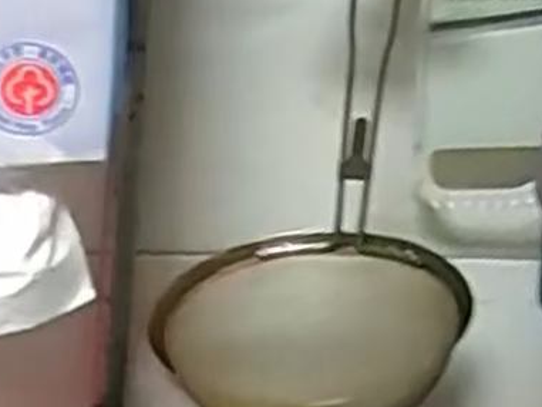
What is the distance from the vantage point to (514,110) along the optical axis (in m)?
0.576

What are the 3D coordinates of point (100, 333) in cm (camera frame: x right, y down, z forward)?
(-9.5, 7.2, 62.1)

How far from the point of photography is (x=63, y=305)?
49.0 centimetres

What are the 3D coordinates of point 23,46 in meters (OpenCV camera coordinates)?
(-0.099, -0.062, 0.435)

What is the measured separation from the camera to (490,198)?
60.0 centimetres

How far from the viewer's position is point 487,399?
2.368ft

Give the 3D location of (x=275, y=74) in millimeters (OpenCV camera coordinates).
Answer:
(2, -67, 573)

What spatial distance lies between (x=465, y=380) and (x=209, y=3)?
31.5cm

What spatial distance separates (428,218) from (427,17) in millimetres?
129

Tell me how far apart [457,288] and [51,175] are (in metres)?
0.246

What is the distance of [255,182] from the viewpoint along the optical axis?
0.596m

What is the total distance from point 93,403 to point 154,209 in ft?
0.414

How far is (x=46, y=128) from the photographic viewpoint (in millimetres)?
452

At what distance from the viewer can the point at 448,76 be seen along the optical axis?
0.558m

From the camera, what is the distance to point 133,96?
553 mm

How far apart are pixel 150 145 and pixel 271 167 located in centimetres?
6.7

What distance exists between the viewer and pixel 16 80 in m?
0.438
